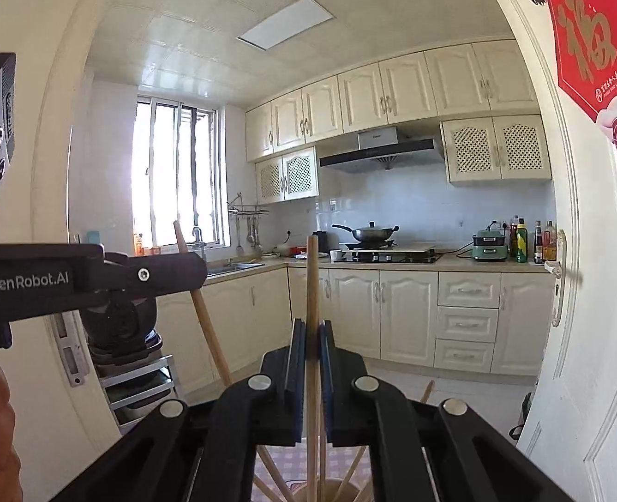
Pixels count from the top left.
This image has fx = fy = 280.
depth at pixel (283, 190): 2.6 m
closer to camera (pixel (421, 321) vs pixel (191, 225)): Pixel (421, 321)
proximity winner pixel (355, 126) vs pixel (95, 224): Pixel (95, 224)
depth of pixel (252, 286): 2.0 m
pixel (423, 119) z-depth: 1.7 m
pixel (252, 286) / pixel (355, 126) distance: 1.4 m
Euclidean pixel (95, 224)–pixel (423, 119): 2.4 m
Euclidean pixel (191, 225)–pixel (421, 321): 1.9 m
